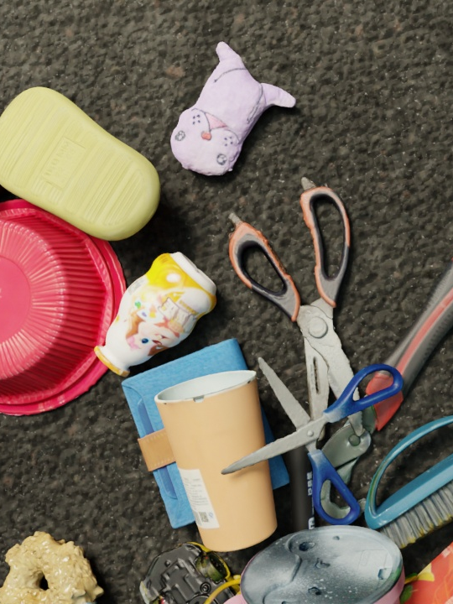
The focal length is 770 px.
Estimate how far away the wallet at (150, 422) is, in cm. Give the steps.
Opposite edges: (136, 374), (192, 523)
Physical size ≈ 13.3 cm
Size in pixels = √((192 − 136)² + (523 − 374)²) = 159 px
Distance from the camera = focal length × physical size ÷ size in pixels = 770 × 13.3 ÷ 159 = 64.4 cm
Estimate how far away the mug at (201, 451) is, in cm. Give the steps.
Opposite edges: (203, 376), (246, 548)
Physical size ≈ 13.5 cm
Size in pixels = √((246 − 203)² + (548 − 376)²) = 177 px
Distance from the camera = focal length × physical size ÷ size in pixels = 770 × 13.5 ÷ 177 = 58.7 cm
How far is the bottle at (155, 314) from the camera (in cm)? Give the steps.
Opposite edges: (199, 268), (104, 365)
Physical size ≈ 11.2 cm
Size in pixels = √((199 − 104)² + (365 − 268)²) = 136 px
Distance from the camera = focal length × physical size ÷ size in pixels = 770 × 11.2 ÷ 136 = 63.4 cm
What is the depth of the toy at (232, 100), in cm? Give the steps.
Opposite edges: (253, 77), (182, 166)
Physical size ≈ 9.8 cm
Size in pixels = √((253 − 182)² + (166 − 77)²) = 114 px
Distance from the camera = focal length × physical size ÷ size in pixels = 770 × 9.8 ÷ 114 = 66.2 cm
